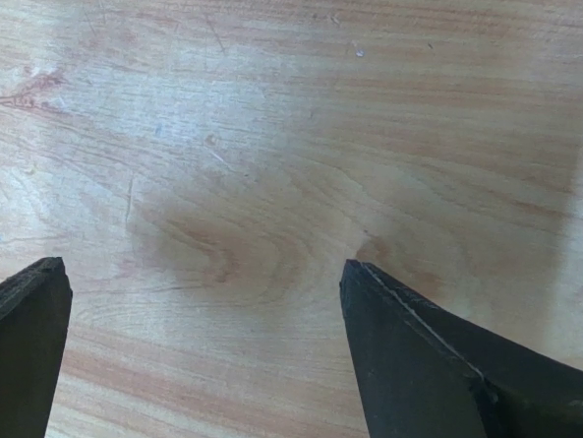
[INFO] closer to viewer the spot at (530, 390) vs the spot at (266, 281): the spot at (530, 390)
[INFO] the spot at (20, 115) distance to camera: 165 mm
[INFO] the spot at (556, 141) z-depth: 139 mm
[INFO] further back: the spot at (418, 387) or the spot at (83, 287): the spot at (83, 287)
[INFO] the spot at (181, 146) camera range: 157 mm
